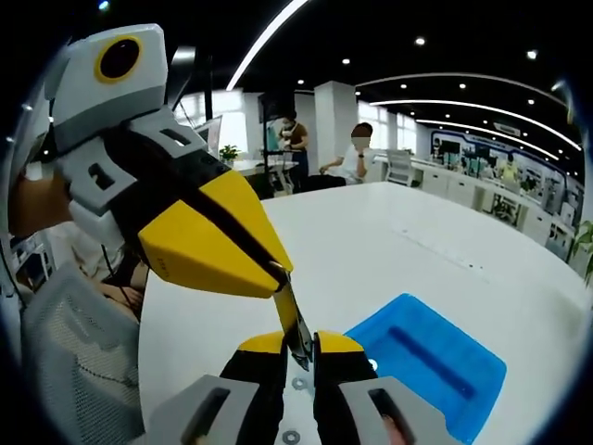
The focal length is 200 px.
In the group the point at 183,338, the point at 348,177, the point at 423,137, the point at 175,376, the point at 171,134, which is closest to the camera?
the point at 171,134

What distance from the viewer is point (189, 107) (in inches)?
110.78

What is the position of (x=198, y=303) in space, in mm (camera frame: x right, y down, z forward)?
(-154, 105, 258)

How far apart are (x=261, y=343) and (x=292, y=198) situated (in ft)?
2.223

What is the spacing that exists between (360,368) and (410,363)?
0.516ft

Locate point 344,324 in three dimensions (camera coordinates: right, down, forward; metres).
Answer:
(0.056, 0.113, 0.223)

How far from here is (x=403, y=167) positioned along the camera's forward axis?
240.2cm

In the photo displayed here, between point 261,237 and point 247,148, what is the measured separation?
13.641ft

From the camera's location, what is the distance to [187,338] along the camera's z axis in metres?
0.198

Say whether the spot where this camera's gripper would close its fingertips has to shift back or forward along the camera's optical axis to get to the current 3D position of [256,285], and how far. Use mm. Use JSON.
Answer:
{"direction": "back", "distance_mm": 65}

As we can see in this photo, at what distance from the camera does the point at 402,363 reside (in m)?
0.156

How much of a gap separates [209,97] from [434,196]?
1150 millimetres

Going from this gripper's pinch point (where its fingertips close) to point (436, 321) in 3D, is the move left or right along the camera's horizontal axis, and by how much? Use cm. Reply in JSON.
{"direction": "right", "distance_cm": 13.9}

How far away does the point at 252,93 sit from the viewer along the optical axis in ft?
10.725

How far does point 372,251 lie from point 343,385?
0.349 m

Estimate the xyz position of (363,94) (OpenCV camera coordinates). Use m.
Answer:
(1.563, -3.450, 3.693)

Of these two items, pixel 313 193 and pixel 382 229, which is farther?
pixel 313 193

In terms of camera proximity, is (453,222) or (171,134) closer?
(171,134)

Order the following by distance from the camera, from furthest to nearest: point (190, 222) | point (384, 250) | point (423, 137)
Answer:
1. point (423, 137)
2. point (384, 250)
3. point (190, 222)

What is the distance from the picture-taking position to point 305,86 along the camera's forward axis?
3.477 meters

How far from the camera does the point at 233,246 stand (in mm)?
60

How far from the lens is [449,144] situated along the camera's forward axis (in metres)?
3.368

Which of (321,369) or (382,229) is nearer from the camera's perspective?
(321,369)

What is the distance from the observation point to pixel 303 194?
2.597 ft

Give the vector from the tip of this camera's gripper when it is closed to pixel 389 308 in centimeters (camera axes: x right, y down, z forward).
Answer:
(9.2, 1.6, 5.8)

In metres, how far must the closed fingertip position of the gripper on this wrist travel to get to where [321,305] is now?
0.139

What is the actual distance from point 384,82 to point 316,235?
4402 mm
